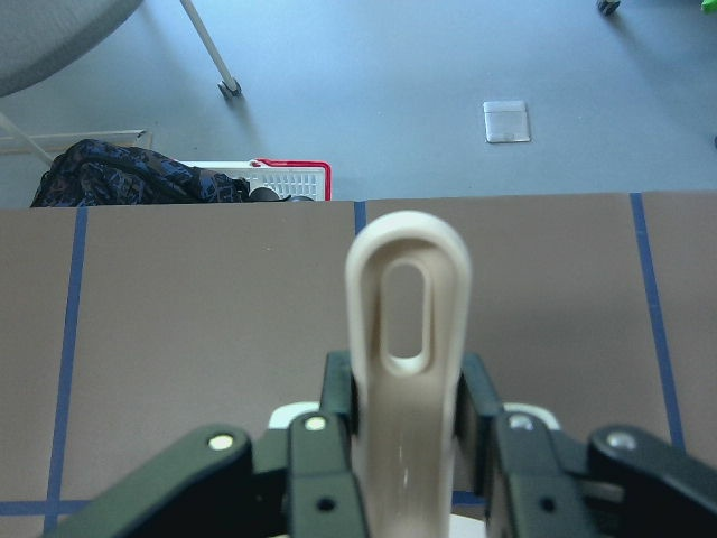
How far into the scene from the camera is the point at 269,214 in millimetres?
440

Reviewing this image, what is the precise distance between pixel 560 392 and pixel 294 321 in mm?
212

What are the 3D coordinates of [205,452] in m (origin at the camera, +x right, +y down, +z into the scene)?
(-0.030, 0.035, 0.097)

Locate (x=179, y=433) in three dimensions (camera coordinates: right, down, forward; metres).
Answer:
(-0.137, 0.123, 0.385)

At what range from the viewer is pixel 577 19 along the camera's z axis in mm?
1538

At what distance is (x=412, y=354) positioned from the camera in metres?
0.401

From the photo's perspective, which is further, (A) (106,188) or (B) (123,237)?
(A) (106,188)

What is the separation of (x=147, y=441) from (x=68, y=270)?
15.6 centimetres

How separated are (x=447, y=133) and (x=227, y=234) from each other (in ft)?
3.576

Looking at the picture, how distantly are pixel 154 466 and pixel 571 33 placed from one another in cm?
172.9

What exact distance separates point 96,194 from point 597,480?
1.158 meters

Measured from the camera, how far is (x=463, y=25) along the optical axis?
1526 millimetres

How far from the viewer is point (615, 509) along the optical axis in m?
0.101

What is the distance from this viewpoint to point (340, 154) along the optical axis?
4.570ft

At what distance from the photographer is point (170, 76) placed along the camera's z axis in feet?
4.778

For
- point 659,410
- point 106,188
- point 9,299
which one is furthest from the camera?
point 106,188

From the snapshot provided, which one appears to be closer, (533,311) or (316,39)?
(533,311)

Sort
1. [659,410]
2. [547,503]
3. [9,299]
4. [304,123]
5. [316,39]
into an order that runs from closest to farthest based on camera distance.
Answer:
[547,503], [659,410], [9,299], [304,123], [316,39]

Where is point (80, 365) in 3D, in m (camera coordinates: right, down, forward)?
(-0.220, 0.077, 0.402)

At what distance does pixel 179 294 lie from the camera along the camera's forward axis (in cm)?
41.9

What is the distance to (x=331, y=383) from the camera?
0.132 meters

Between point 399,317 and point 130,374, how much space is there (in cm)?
21.3

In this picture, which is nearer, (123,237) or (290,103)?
(123,237)
